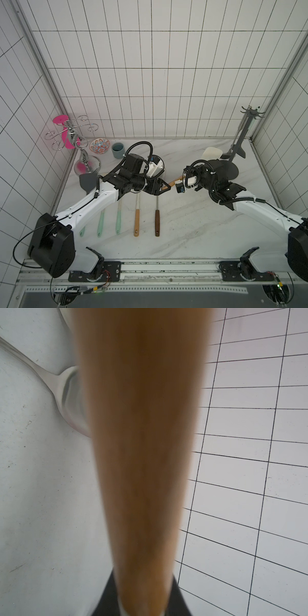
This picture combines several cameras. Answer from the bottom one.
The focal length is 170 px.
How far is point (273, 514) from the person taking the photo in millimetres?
430

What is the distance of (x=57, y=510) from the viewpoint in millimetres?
242

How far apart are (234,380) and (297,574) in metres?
0.466

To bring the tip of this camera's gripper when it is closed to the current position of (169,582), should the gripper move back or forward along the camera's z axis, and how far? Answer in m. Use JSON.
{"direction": "back", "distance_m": 0.036}

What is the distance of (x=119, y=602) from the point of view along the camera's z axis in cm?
6.1

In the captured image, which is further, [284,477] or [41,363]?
[284,477]

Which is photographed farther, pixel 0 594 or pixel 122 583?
pixel 0 594

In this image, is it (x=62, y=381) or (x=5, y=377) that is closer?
(x=5, y=377)

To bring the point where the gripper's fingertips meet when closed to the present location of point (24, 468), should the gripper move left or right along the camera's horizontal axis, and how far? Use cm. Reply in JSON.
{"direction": "left", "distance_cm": 14.6}

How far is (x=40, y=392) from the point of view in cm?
19.6

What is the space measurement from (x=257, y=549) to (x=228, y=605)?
0.143 metres

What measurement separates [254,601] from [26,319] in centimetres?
61.7

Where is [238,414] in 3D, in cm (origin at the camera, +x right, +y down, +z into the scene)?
(22.9, -12.2, 49.5)

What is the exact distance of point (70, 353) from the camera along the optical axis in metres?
0.226

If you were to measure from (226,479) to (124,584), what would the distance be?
1.520 feet

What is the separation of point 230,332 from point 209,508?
491 mm

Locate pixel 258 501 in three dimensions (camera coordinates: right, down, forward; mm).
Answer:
(255, 91, 444)

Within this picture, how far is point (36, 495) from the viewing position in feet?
0.686

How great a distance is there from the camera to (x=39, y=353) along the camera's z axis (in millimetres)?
189

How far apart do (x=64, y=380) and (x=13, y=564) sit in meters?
0.223

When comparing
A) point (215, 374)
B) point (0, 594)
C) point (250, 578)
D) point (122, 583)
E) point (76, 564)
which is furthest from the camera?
point (215, 374)

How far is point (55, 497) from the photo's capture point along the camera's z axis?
0.774 ft

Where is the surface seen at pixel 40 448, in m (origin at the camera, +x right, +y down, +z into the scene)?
(-0.143, -0.016, 0.206)

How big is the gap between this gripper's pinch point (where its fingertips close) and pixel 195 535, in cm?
42.4

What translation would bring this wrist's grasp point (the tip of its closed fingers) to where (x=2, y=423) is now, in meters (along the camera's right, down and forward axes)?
(-0.150, -0.088, 0.071)

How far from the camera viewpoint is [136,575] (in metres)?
0.054

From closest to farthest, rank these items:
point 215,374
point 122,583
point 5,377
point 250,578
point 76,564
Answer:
point 122,583, point 5,377, point 76,564, point 250,578, point 215,374
